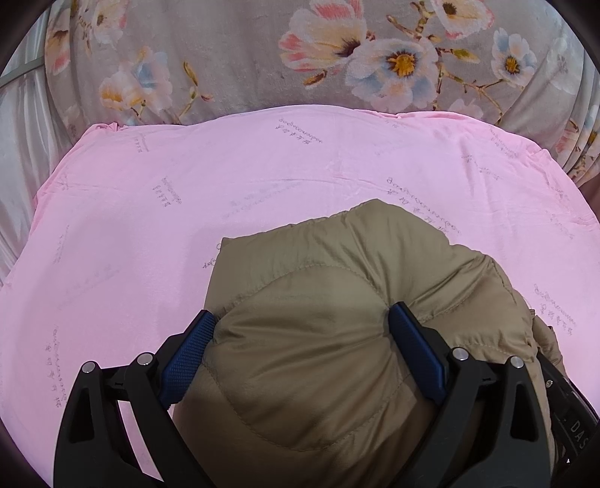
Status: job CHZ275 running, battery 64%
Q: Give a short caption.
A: Gripper holding a khaki padded garment
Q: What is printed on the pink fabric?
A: It has scattered small lines of dark, script-like writing.
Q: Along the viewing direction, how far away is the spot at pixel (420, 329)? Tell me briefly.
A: From where the picture was taken, the spot at pixel (420, 329) is about 79 mm away.
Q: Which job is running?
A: CHZ275
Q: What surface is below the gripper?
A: A pink fabric sheet
